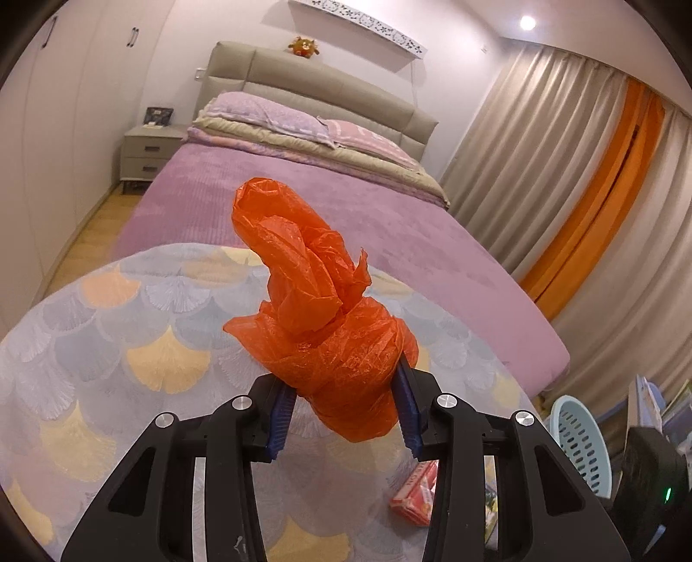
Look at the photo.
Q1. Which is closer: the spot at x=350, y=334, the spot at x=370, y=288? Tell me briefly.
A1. The spot at x=350, y=334, by the look of it.

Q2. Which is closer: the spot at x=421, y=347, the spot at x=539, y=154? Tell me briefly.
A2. The spot at x=421, y=347, by the look of it.

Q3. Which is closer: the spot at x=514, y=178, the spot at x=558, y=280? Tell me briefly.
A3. The spot at x=558, y=280, by the look of it.

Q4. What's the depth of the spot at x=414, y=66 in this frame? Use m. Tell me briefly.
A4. I'd estimate 1.66 metres.

